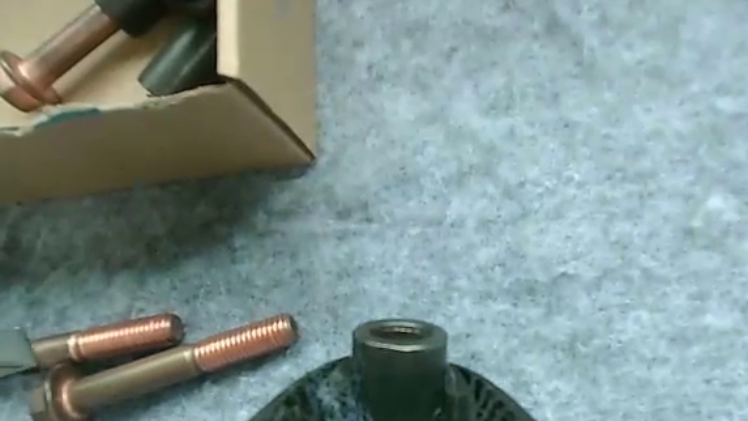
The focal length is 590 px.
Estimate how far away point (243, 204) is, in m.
0.177
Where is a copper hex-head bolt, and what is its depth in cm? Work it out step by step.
Pixel: (65, 404)
Edge pixels: (30, 409), (256, 357)
Apparent size = √((256 - 30)² + (409 - 357)²) = 232 px
Physical size ≈ 6.2 cm
Distance = focal length × physical size / apparent size = 590 × 6.2 / 232 = 15.8 cm
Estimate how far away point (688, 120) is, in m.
0.158
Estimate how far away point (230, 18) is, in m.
0.129
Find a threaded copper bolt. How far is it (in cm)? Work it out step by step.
Pixel: (154, 332)
Edge pixels: (35, 356), (183, 326)
Apparent size = √((183 - 35)² + (356 - 326)²) = 151 px
Physical size ≈ 4.3 cm
Distance = focal length × physical size / apparent size = 590 × 4.3 / 151 = 16.8 cm
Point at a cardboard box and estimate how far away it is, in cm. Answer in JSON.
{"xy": [111, 139], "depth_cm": 14.6}
